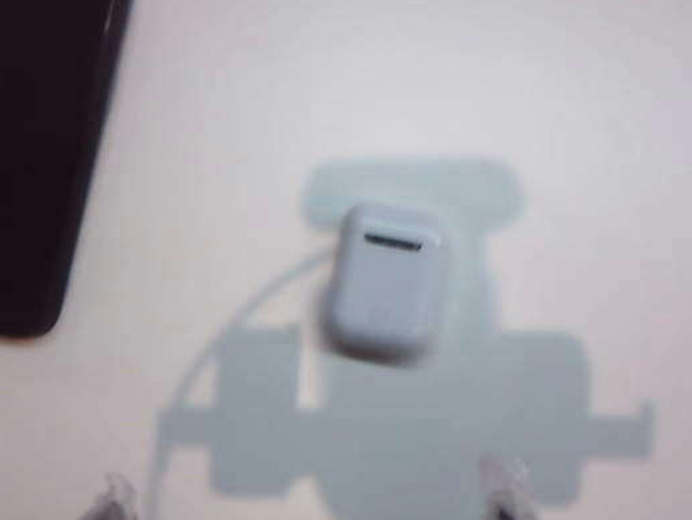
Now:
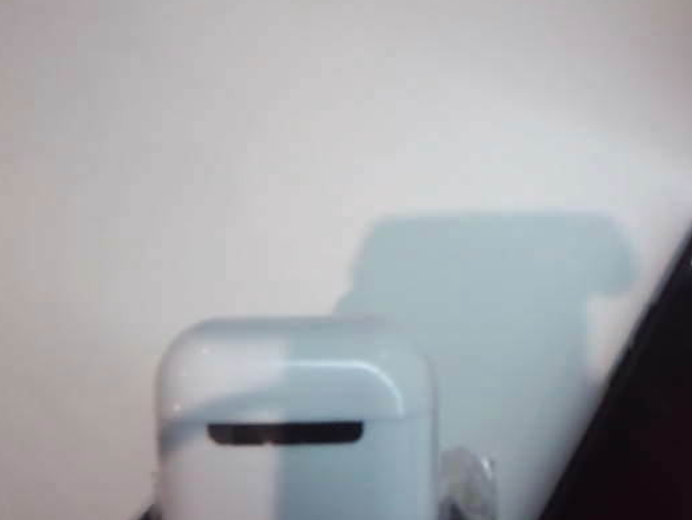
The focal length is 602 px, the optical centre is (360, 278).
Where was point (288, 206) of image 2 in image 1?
out of view
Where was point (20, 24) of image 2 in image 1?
out of view
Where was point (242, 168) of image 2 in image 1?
out of view
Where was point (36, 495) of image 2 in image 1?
out of view
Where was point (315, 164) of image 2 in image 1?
out of view
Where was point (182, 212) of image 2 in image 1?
out of view
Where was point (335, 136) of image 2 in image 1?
out of view
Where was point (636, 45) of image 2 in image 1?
out of view
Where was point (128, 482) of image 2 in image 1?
out of view
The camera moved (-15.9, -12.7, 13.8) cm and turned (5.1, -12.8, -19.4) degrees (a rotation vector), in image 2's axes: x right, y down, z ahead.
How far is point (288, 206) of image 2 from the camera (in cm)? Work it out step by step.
Same point in image 1: out of view, so can't triangulate
Depth by eye ~ 21.4 cm
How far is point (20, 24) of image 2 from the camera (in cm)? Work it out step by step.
Same point in image 1: out of view, so can't triangulate
Depth by eye ~ 27.1 cm
